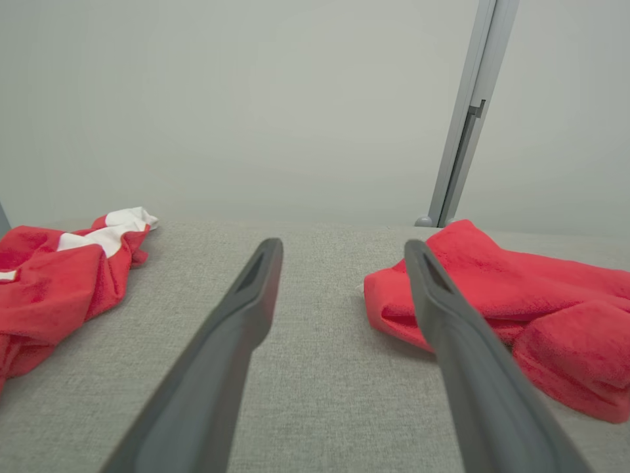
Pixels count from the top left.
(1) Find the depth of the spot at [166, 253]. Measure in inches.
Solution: 13.4 in
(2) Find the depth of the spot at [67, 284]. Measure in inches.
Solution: 9.6 in
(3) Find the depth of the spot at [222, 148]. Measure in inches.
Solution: 26.3 in
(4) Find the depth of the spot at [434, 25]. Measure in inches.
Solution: 20.9 in
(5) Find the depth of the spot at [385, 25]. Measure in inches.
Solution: 21.1 in
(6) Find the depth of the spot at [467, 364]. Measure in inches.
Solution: 2.5 in
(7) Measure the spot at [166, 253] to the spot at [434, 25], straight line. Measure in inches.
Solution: 21.9 in
